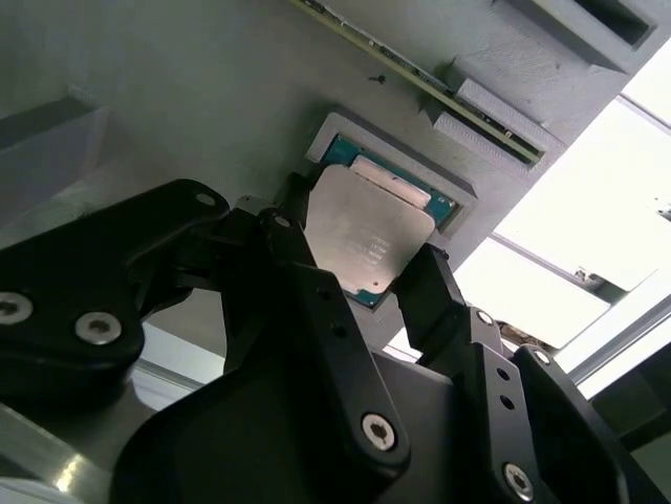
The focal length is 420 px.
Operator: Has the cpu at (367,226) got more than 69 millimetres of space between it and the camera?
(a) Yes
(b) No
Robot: (a)
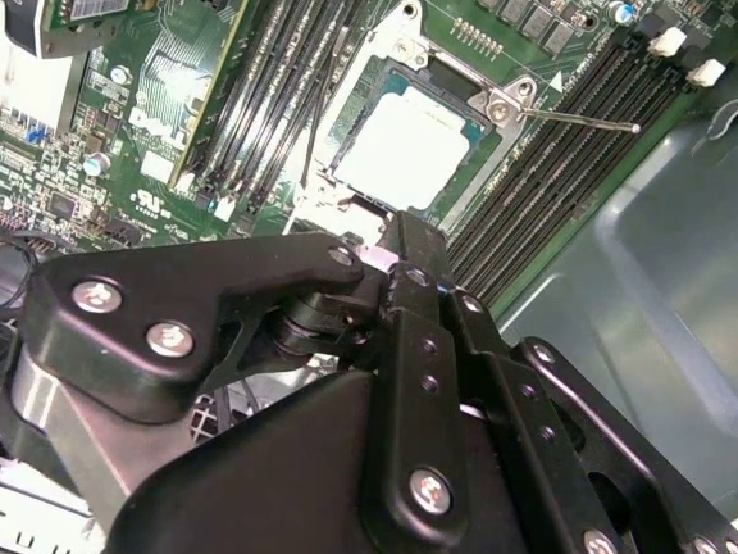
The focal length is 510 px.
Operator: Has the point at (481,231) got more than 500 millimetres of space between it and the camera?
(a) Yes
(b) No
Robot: (b)
